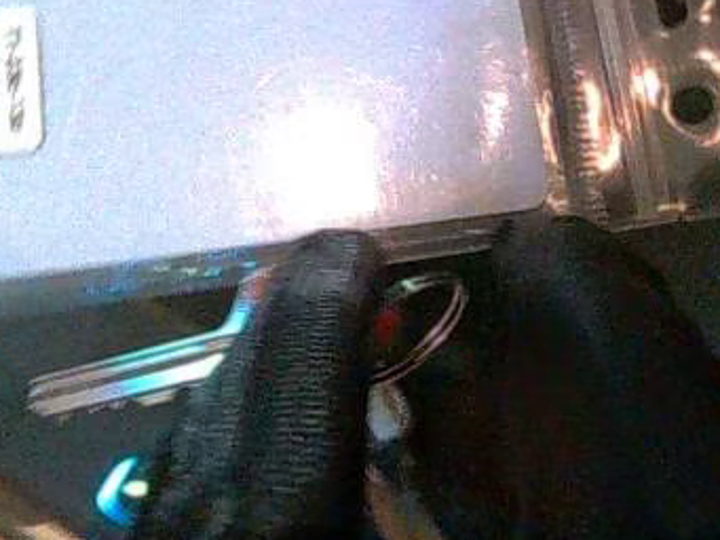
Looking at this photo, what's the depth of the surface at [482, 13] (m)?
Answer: I'd say 0.104 m.
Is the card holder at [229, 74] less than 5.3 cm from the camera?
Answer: No
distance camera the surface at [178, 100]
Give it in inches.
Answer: 4.3 in or so.
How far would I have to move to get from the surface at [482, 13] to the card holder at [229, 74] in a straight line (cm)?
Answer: It comes to 3.3 cm.
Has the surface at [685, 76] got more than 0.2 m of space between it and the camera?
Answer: No
